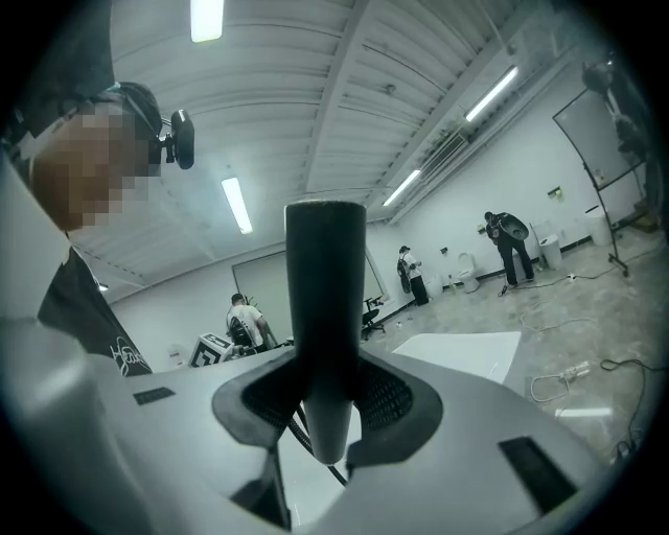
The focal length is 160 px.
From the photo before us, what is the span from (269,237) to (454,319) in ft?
11.941

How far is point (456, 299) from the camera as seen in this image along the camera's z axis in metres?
2.612

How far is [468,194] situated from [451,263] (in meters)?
1.643

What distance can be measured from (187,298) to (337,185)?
3592 mm

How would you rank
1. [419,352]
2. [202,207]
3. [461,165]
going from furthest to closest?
1. [461,165]
2. [202,207]
3. [419,352]

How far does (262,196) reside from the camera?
2053mm

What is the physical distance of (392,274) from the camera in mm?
3984

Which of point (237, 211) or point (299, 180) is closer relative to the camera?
point (237, 211)

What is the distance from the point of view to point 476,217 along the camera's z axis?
2.487 meters

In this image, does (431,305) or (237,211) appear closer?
(237,211)

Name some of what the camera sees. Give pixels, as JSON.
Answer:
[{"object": "handle", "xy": [323, 272]}]

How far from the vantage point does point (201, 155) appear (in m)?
1.073

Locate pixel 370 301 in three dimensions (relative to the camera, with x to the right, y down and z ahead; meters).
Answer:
(0.906, 0.743, 3.602)

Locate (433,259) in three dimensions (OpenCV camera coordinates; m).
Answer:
(2.687, -0.269, 3.767)

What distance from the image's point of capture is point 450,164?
2302mm

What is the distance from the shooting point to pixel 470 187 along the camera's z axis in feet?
7.749

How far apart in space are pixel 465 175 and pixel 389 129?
208.2 centimetres

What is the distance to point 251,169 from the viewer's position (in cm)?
155.0
